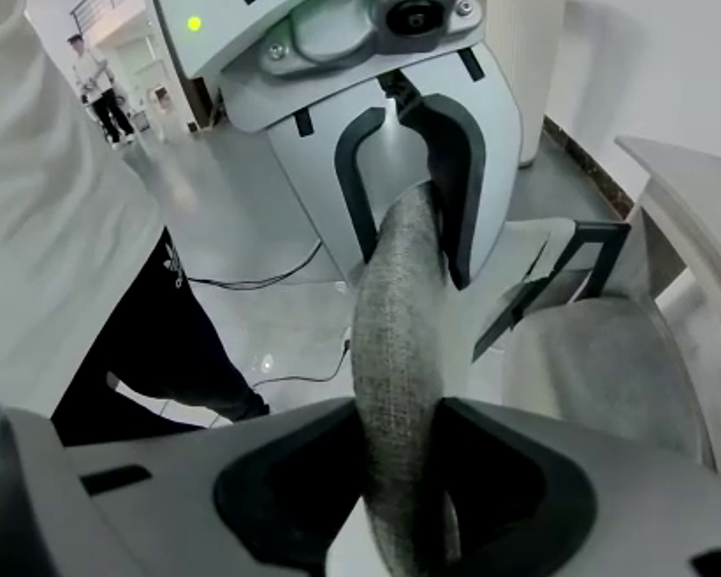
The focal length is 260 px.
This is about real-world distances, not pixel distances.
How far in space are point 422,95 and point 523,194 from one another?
1.06 meters

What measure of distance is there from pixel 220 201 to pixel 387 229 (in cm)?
171.5

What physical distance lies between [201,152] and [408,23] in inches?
98.89

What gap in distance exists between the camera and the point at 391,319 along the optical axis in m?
0.10

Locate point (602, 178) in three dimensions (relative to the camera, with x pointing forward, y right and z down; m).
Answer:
(0.761, 0.991, -0.454)

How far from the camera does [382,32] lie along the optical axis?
0.216ft

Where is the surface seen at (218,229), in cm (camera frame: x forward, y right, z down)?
(139.2, -79.1, -31.3)

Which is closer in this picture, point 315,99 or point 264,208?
point 315,99

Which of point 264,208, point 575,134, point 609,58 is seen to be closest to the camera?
point 609,58

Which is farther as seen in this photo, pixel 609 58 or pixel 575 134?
pixel 575 134

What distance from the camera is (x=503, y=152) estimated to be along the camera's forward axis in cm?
9.0

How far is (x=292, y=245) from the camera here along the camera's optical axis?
1.23 metres

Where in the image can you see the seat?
(611, 372)

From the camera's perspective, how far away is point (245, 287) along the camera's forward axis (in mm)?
1293

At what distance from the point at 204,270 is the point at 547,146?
186.2 cm

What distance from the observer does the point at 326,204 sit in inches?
4.05

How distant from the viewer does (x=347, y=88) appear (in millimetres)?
85

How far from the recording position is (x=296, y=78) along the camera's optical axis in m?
0.08
